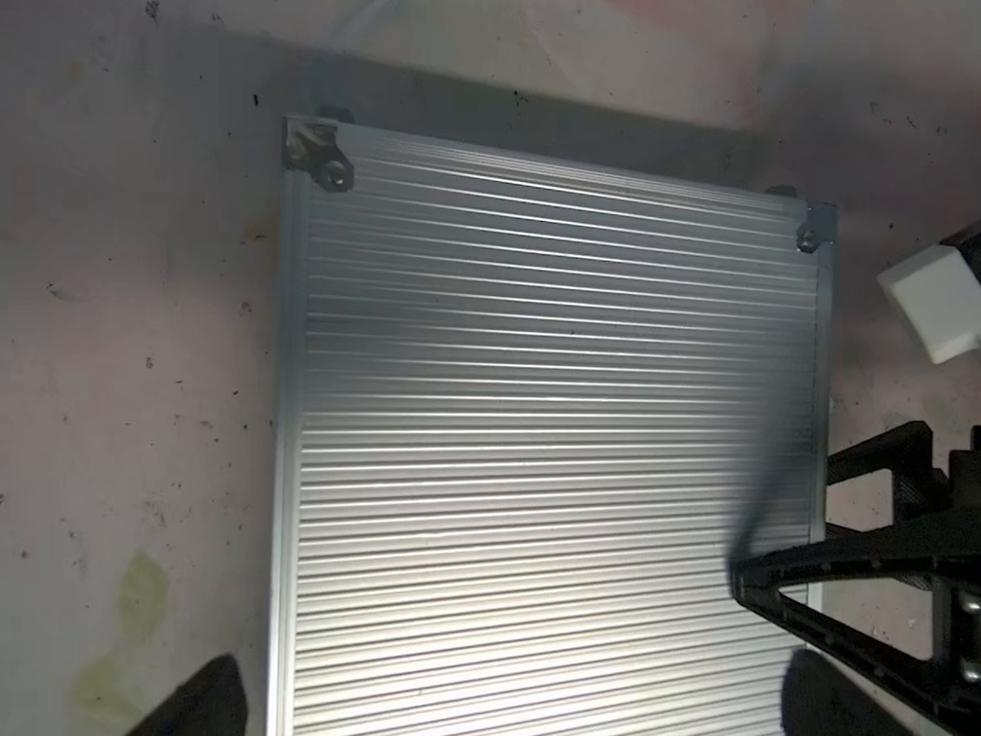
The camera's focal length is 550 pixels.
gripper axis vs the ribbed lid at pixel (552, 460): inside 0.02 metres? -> no
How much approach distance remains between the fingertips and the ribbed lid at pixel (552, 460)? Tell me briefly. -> Around 0.086 metres forward.
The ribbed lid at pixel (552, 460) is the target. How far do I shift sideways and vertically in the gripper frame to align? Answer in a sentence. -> It's 0.011 metres right and 0.034 metres down in the gripper's frame.
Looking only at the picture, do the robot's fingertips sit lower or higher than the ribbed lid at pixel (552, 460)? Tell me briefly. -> The robot's fingertips are lower in the picture.
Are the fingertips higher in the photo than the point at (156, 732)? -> Yes.
